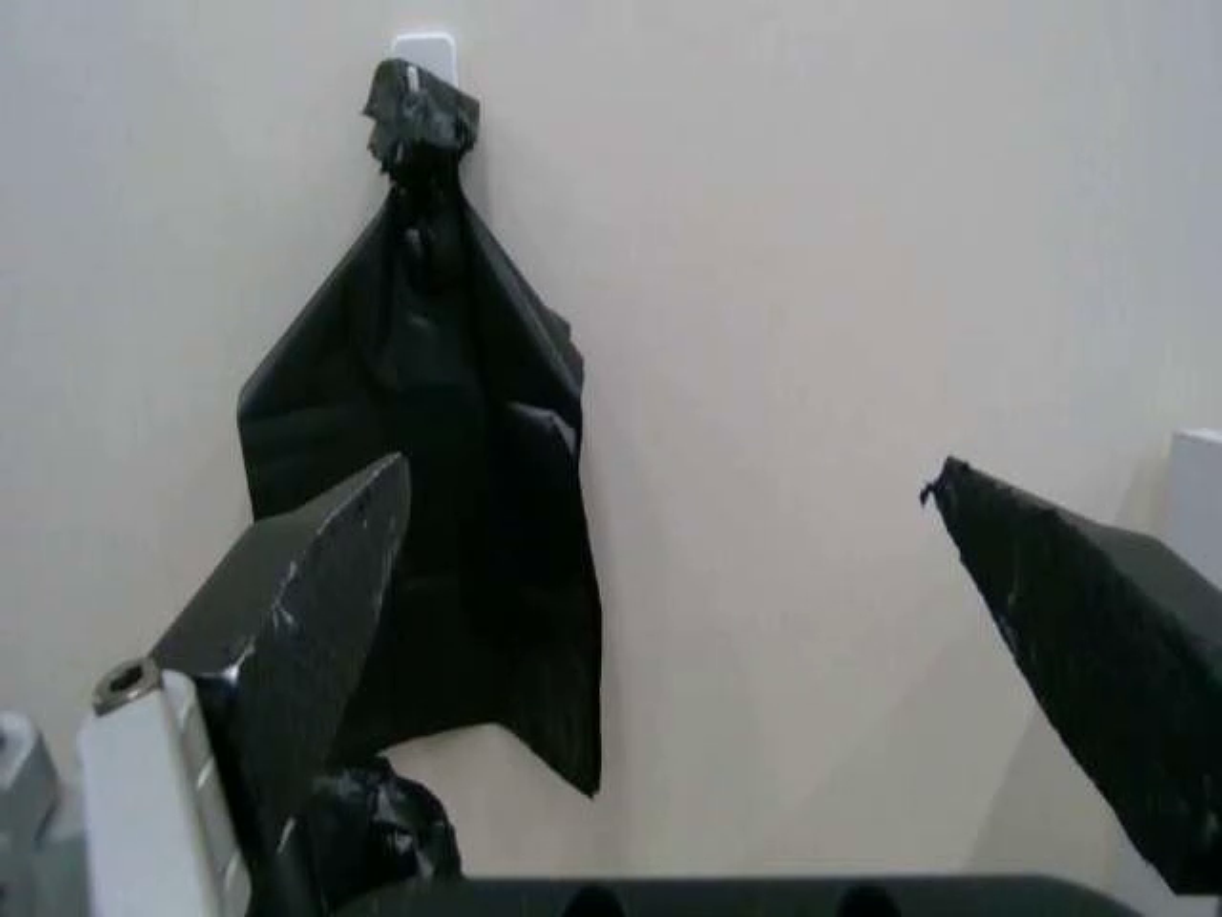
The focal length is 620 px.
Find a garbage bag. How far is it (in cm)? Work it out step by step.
Location: (426, 354)
Endpoints: (242, 445), (581, 419)
Size in pixels = √((581 - 242)² + (445 - 419)²) = 340 px
True size ≈ 25.4 cm
Distance = focal length × true size / size in pixels = 620 × 25.4 / 340 = 46.3 cm
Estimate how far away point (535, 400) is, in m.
0.461
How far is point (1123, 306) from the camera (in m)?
0.492
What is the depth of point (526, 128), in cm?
48.5
